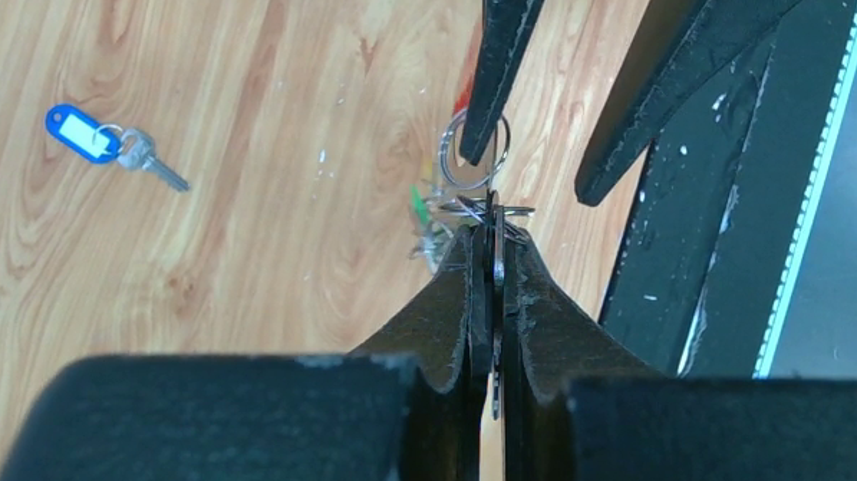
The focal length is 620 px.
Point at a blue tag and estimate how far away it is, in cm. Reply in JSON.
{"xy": [72, 128], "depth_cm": 38.7}
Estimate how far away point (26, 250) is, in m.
0.389
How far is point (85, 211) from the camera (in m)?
0.393
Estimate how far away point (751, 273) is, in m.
0.442
